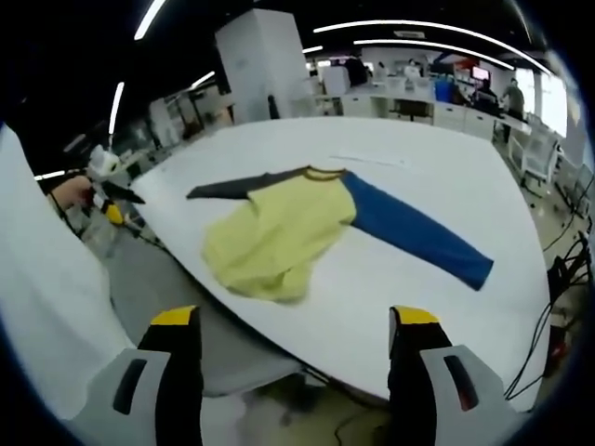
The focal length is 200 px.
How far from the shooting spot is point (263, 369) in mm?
219

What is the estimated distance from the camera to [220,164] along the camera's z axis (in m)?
0.878

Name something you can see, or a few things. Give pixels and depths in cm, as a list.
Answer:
- blue sleeve [414, 231]: 34.0 cm
- dark grey sleeve [233, 189]: 62.6 cm

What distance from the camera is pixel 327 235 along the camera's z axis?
0.382 m

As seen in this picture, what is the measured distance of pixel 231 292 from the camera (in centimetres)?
33.7

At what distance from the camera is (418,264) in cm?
29.0

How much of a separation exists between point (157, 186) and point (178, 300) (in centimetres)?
93.0

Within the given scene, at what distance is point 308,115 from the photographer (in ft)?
9.230

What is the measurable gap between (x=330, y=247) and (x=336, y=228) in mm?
44

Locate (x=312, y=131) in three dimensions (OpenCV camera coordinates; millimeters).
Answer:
(98, -484, 958)

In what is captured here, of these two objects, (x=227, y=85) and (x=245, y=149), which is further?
(x=227, y=85)

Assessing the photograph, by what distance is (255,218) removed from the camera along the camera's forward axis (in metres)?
0.476

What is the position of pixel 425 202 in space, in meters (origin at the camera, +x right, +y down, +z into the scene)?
(0.314, -0.051, 0.397)

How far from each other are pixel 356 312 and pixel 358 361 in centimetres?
7.7

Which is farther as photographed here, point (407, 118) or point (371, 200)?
point (407, 118)

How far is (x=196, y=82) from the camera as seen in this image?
13.090 feet

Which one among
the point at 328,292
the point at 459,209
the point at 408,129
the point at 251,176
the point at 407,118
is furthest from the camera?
the point at 407,118

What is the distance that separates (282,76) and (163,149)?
404.6 cm
